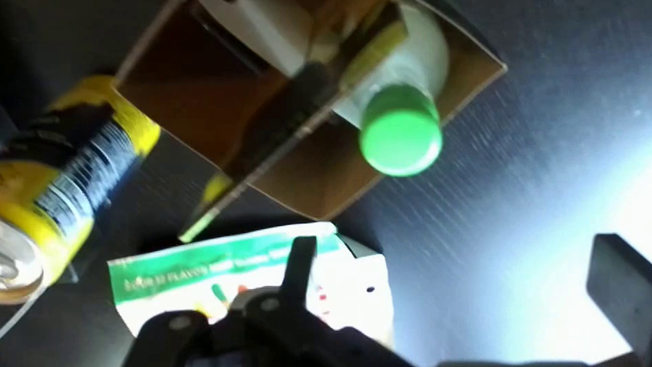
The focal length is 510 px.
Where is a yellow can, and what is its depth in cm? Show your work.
Pixel: (20, 218)
Endpoints: (4, 147), (84, 243)
Apparent size = sqrt((84 - 4)^2 + (243 - 147)^2) = 125 px
True size: about 5.6 cm
Depth = focal length * true size / apparent size = 510 * 5.6 / 125 = 22.8 cm
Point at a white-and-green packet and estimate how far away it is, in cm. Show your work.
Pixel: (228, 273)
Endpoints: (109, 272), (389, 286)
Apparent size = sqrt((389 - 109)^2 + (286 - 272)^2) = 280 px
True size: about 22.1 cm
Depth = focal length * true size / apparent size = 510 * 22.1 / 280 = 40.3 cm
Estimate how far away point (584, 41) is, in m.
0.313
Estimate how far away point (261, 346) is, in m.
0.110
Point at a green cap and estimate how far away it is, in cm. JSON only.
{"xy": [400, 132], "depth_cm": 16.0}
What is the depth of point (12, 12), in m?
0.299
